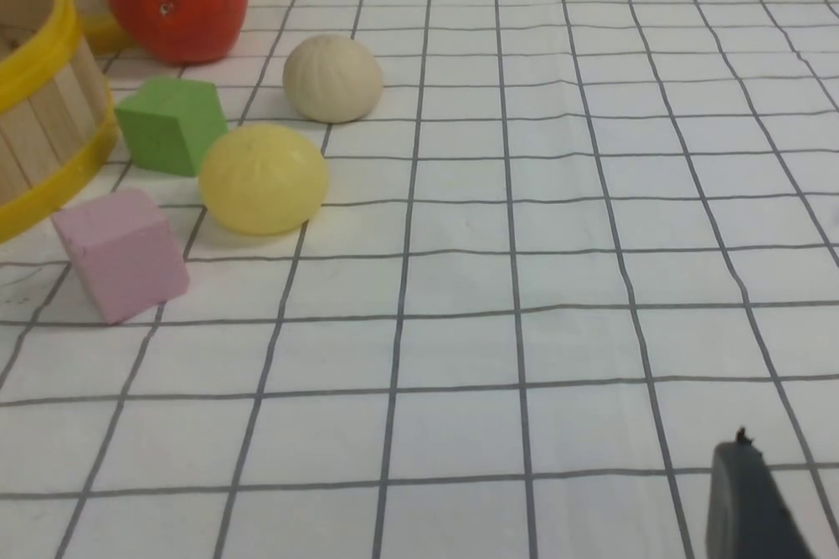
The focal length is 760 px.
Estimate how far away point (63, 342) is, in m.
0.29
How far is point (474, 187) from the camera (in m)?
0.37
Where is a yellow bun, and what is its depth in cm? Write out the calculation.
Location: (264, 174)
Edge pixels: (263, 124), (263, 234)
Size in the image = 234 - 124 = 110 px
True size ~ 4.9 cm
Distance from the camera = focal length * true size / size in the image = 760 * 4.9 / 110 = 33.9 cm
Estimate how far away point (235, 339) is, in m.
0.30
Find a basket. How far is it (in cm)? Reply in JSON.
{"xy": [44, 126], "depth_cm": 34.3}
